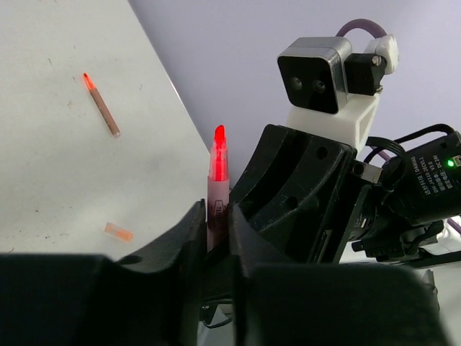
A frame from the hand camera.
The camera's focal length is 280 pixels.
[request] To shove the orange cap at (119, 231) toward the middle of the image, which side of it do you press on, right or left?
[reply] left
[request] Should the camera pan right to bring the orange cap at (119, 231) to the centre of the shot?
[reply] no
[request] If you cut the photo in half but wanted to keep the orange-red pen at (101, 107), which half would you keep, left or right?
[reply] left
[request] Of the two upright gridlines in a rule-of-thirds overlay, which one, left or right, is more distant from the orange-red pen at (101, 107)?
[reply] right
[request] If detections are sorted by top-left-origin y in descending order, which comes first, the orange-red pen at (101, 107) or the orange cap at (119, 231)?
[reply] the orange cap
